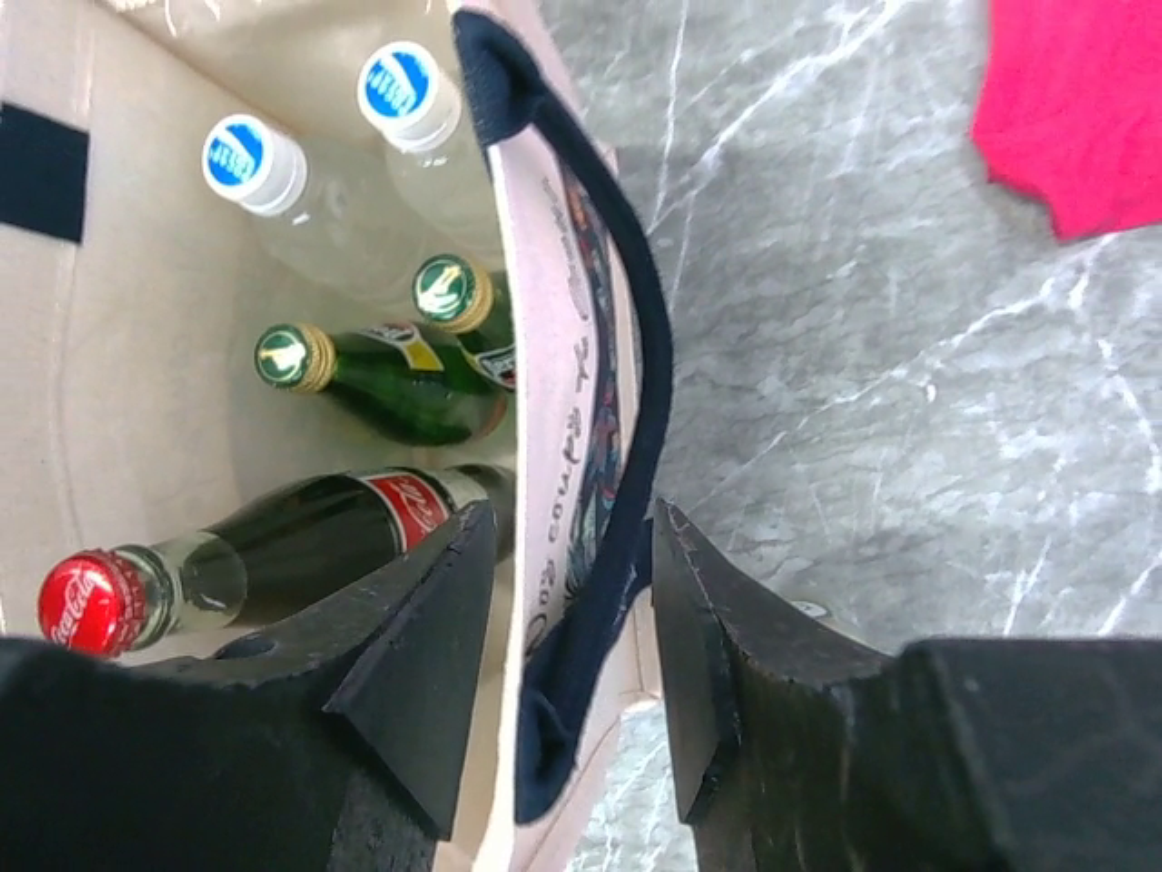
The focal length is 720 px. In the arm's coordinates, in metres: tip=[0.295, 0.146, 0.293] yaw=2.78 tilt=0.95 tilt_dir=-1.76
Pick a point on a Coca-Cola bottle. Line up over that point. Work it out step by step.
Coca-Cola bottle: at (324, 531)
Going straight down, the gripper lands at: (702, 487)
Gap right in the image ≈ -0.116 m
Gap up in the image ≈ -0.012 m
Image right, in the arm's axes = (cos(yaw), sin(yaw)) = (cos(2.78), sin(2.78)) = (-0.935, 0.354)
Image up, in the arm's axes = (-sin(yaw), cos(yaw)) = (-0.354, -0.935)
Move = gap right × image right + gap up × image up = -0.116 × (-0.935, 0.354) + (-0.012) × (-0.354, -0.935) = (0.113, -0.030) m
New position = tip + move = (0.295, 0.146) + (0.113, -0.030) = (0.408, 0.116) m
Distance to move = √(0.113² + (-0.030)²) = 0.117 m
Lined up to begin with (within 0.02 m)? 0.117 ≥ 0.02, so no
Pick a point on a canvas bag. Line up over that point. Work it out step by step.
Canvas bag: at (98, 480)
Going straight down, the gripper lands at: (702, 487)
Gap right in the image ≈ -0.184 m
Gap up in the image ≈ 0.006 m
Image right, in the arm's axes = (cos(yaw), sin(yaw)) = (cos(2.78), sin(2.78)) = (-0.935, 0.354)
Image up, in the arm's axes = (-sin(yaw), cos(yaw)) = (-0.354, -0.935)
Move = gap right × image right + gap up × image up = -0.184 × (-0.935, 0.354) + 0.006 × (-0.354, -0.935) = (0.170, -0.071) m
New position = tip + move = (0.295, 0.146) + (0.170, -0.071) = (0.465, 0.075) m
Distance to move = √(0.170² + (-0.071)²) = 0.184 m
Lined up to begin with (within 0.02 m)? 0.184 ≥ 0.02, so no
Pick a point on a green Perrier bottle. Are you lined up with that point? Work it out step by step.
Green Perrier bottle: at (402, 373)
Going straight down, the gripper lands at: (702, 487)
Gap right in the image ≈ -0.124 m
Gap up in the image ≈ 0.055 m
Image right, in the arm's axes = (cos(yaw), sin(yaw)) = (cos(2.78), sin(2.78)) = (-0.935, 0.354)
Image up, in the arm's axes = (-sin(yaw), cos(yaw)) = (-0.354, -0.935)
Move = gap right × image right + gap up × image up = -0.124 × (-0.935, 0.354) + 0.055 × (-0.354, -0.935) = (0.096, -0.095) m
New position = tip + move = (0.295, 0.146) + (0.096, -0.095) = (0.391, 0.051) m
Distance to move = √(0.096² + (-0.095)²) = 0.135 m
Lined up (within 0.02 m)? 0.135 ≥ 0.02, so no
